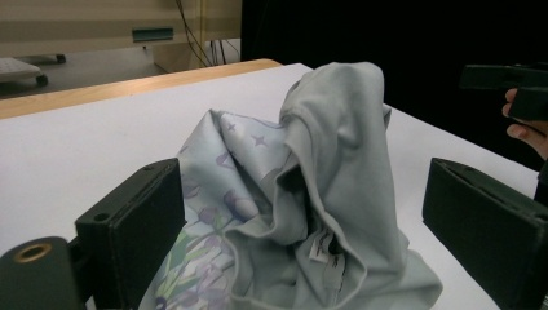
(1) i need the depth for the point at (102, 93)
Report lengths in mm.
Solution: Approx. 450 millimeters.
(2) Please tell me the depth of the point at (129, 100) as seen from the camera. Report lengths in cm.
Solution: Approx. 41 centimeters.
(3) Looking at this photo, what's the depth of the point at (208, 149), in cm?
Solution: Approx. 22 centimeters.
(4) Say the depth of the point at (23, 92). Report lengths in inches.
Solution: Approx. 53 inches.
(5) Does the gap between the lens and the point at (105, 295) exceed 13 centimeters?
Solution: No.
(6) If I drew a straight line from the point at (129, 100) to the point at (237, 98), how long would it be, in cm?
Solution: Approx. 16 centimeters.
